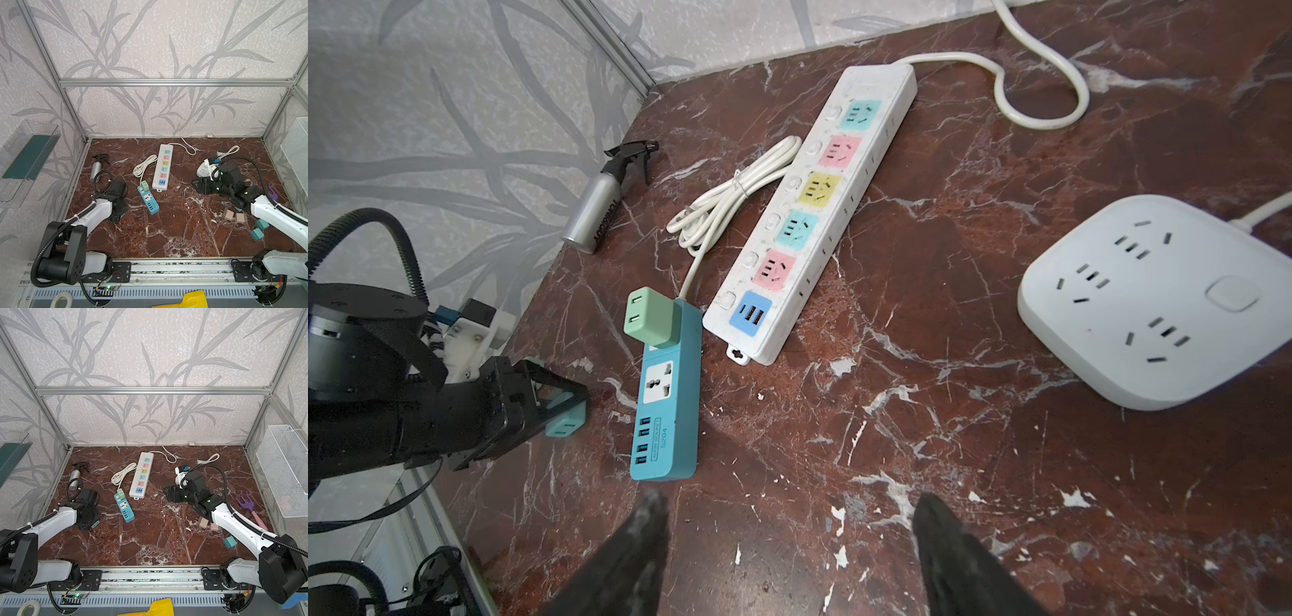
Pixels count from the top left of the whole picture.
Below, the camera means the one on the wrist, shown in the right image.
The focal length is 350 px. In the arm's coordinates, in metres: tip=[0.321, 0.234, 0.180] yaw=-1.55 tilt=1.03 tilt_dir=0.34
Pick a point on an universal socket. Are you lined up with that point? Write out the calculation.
Universal socket: pixel (659, 376)
Going straight down, the gripper lands at: (903, 505)
Error right in the picture: about -0.205 m
Error up in the picture: about 0.103 m
Picture right, in the arm's axes = (cos(yaw), sin(yaw)) = (cos(-1.55), sin(-1.55)) = (0.021, -1.000)
Picture up, in the arm's axes = (-sin(yaw), cos(yaw)) = (1.000, 0.021)
Move = error right * picture right + error up * picture up = -0.205 * (0.021, -1.000) + 0.103 * (1.000, 0.021) = (0.099, 0.207) m
New position = tip + move = (0.321, 0.234) + (0.099, 0.207) = (0.420, 0.441) m
Distance to move = sqrt(0.099^2 + 0.207^2) = 0.229 m
Lined up (within 0.02 m)? 0.229 >= 0.02, so no
